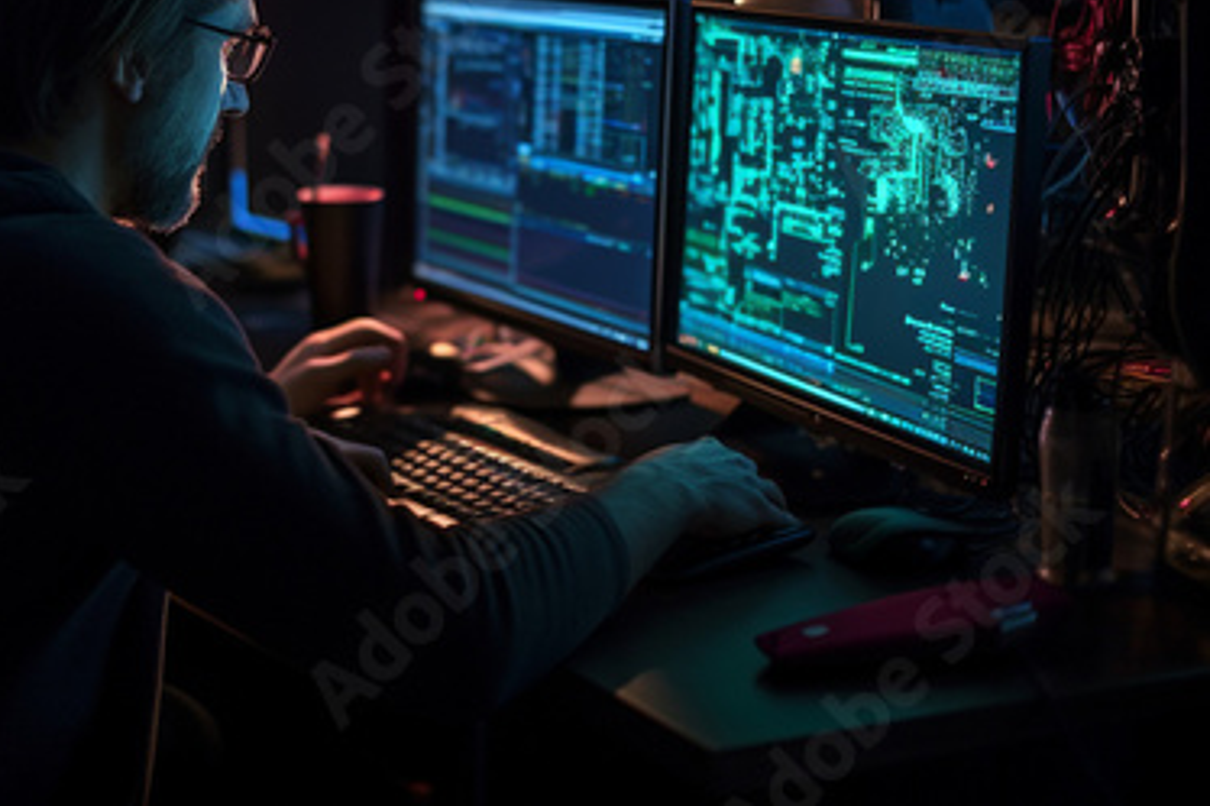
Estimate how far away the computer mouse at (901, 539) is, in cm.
142.9
